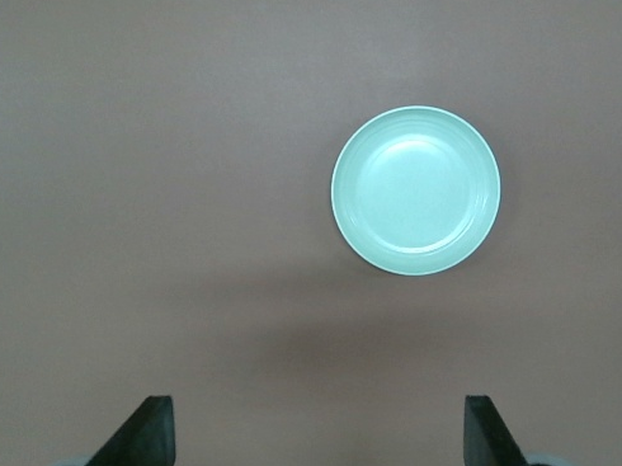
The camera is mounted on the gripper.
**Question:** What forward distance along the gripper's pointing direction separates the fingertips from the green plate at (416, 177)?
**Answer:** around 0.43 metres

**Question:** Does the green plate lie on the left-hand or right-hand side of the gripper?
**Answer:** right

